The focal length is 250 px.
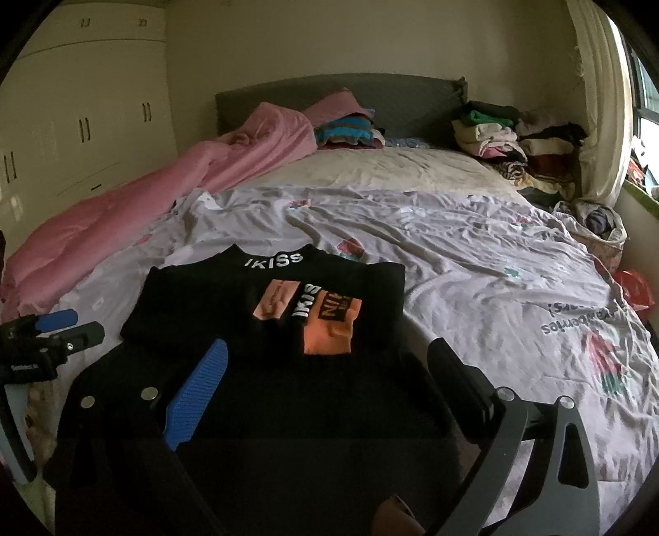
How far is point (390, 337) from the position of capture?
0.826 ft

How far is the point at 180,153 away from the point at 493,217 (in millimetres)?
3013

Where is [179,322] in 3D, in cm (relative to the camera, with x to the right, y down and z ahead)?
(-18.3, 6.4, 27.0)

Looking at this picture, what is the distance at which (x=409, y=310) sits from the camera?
0.302 meters

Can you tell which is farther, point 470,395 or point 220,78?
point 220,78

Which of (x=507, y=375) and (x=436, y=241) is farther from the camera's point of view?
(x=436, y=241)

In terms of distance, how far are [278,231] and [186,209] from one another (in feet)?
1.296

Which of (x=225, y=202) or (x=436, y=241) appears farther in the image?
(x=225, y=202)

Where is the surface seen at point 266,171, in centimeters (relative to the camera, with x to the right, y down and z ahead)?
(-27.9, -45.0, 107.2)

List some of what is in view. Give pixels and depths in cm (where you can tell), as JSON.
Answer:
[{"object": "wardrobe", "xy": [82, 124]}, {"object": "pink duvet", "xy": [124, 215], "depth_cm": 52.9}, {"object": "filled bag", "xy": [597, 223]}]

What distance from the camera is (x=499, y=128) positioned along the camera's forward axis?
1133mm

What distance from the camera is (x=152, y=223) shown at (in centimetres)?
61.2

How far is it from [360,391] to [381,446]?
5.9 centimetres

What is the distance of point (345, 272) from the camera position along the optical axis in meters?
0.349

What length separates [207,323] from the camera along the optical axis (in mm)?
274

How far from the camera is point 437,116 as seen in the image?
1566 millimetres

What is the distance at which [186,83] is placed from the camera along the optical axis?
71.52 inches

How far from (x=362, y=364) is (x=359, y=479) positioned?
0.115 m
